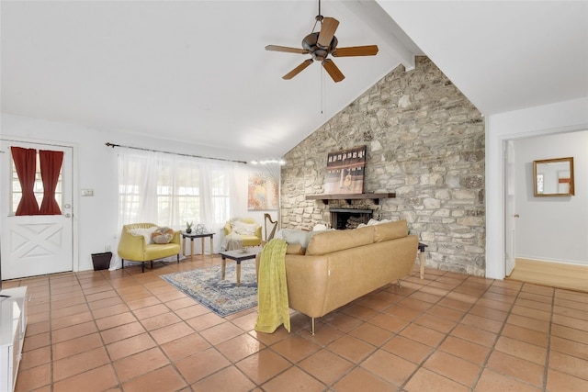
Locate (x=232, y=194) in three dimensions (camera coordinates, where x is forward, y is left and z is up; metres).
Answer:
(6.55, 1.47, 0.04)

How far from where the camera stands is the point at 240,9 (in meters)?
3.22

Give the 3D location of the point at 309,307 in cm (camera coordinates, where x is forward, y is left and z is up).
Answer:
(242, -13, -98)

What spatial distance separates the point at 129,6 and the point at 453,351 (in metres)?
4.45

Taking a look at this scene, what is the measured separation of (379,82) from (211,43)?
3.43 metres

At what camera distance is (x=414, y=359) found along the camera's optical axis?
2057 millimetres

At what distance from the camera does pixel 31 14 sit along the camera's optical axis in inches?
108

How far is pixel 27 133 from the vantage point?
4.20m

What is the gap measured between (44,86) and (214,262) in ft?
11.9

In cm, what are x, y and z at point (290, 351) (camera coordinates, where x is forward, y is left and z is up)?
(218, 3, -124)

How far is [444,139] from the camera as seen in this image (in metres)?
4.64

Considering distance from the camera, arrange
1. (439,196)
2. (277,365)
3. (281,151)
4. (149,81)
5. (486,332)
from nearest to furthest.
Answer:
(277,365), (486,332), (149,81), (439,196), (281,151)

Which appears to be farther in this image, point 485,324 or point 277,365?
point 485,324

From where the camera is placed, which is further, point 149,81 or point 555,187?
point 555,187

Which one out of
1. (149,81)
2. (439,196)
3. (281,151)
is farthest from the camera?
(281,151)

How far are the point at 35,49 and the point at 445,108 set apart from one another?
5714mm

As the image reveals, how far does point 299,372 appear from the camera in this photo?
191cm

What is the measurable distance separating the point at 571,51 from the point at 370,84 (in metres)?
3.38

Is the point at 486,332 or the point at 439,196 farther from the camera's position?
the point at 439,196

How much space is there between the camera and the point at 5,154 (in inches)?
160

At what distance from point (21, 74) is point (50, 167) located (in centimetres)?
150

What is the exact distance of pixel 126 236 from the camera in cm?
467

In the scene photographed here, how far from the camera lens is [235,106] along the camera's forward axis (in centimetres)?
507
